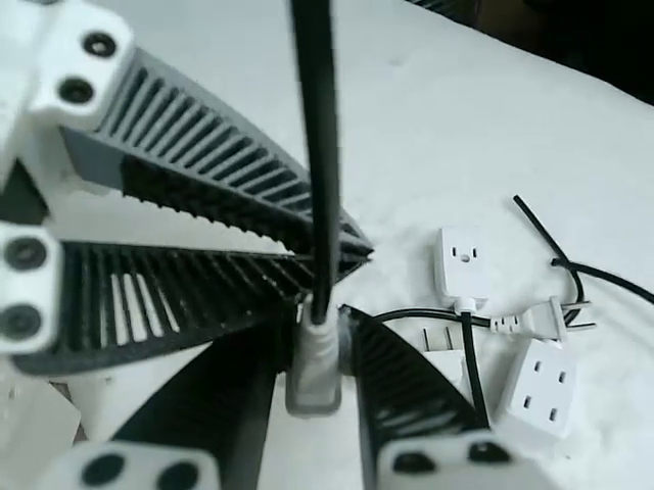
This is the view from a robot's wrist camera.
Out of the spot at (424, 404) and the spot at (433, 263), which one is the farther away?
The spot at (433, 263)
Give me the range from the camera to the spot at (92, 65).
0.081 meters
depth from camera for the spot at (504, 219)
0.306 meters
